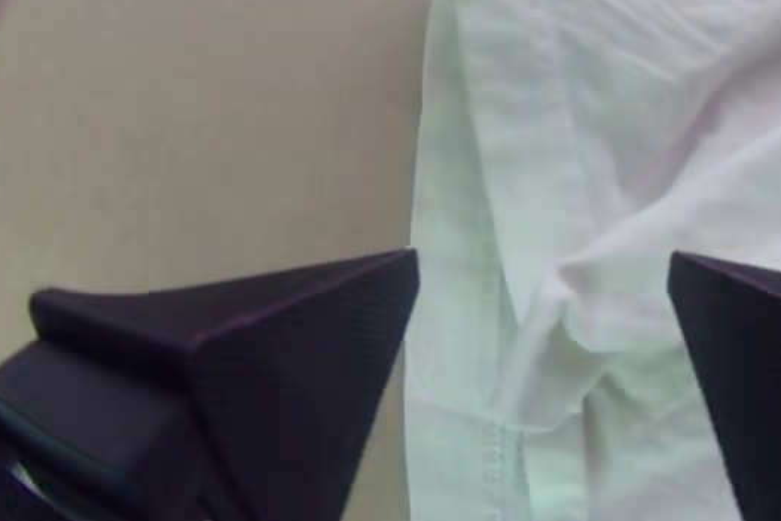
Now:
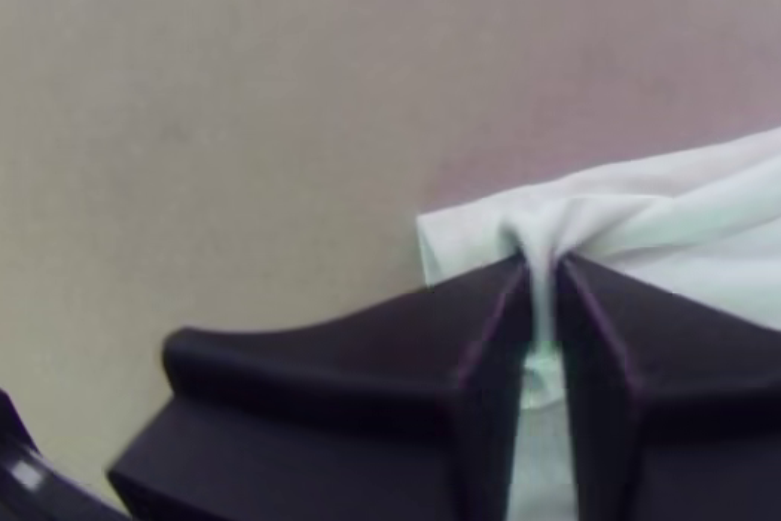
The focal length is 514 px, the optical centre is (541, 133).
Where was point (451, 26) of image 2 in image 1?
out of view
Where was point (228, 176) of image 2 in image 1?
out of view
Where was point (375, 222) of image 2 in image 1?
out of view
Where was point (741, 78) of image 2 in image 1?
out of view
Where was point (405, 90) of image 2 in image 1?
out of view
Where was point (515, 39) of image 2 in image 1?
out of view
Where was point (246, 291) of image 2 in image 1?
out of view
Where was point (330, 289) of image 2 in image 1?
out of view
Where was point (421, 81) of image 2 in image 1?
out of view
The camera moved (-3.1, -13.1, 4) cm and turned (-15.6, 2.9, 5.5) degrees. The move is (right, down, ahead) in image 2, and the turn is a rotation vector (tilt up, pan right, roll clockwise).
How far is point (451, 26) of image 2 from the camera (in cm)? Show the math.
Same point in image 1: out of view, so can't triangulate
Depth ≈ 13.5 cm
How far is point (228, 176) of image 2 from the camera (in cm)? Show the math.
Same point in image 1: out of view, so can't triangulate
Depth ≈ 11.6 cm
